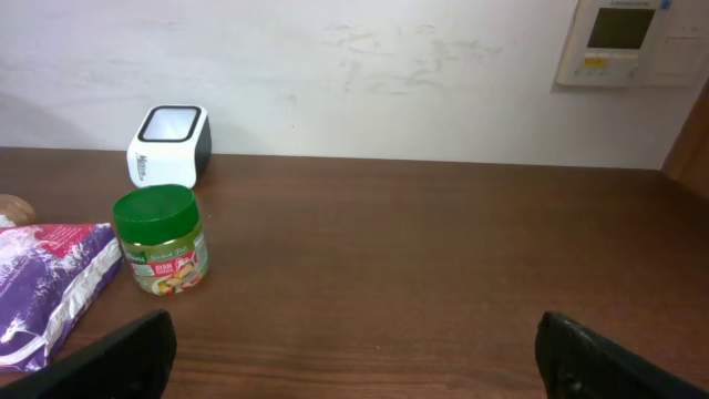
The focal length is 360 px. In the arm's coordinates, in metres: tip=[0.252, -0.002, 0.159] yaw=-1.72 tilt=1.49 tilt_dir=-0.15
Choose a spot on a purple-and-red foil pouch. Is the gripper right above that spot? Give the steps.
Purple-and-red foil pouch: pixel (50, 282)
Where the gripper would land: below the picture
Offset right in the picture: about -0.227 m
Offset up in the picture: about 0.141 m
Picture right, in the arm's axes = (cos(yaw), sin(yaw)) = (cos(-1.72), sin(-1.72)) = (-0.149, -0.989)
Picture up, in the arm's axes = (-sin(yaw), cos(yaw)) = (0.989, -0.149)
Move = offset right * picture right + offset up * picture up = -0.227 * (-0.149, -0.989) + 0.141 * (0.989, -0.149) = (0.173, 0.203) m
New position = tip + move = (0.252, -0.002) + (0.173, 0.203) = (0.425, 0.201) m
Length of the move = sqrt(0.173^2 + 0.203^2) = 0.267 m
Lined up (within 0.02 m)? 0.267 >= 0.02, so no
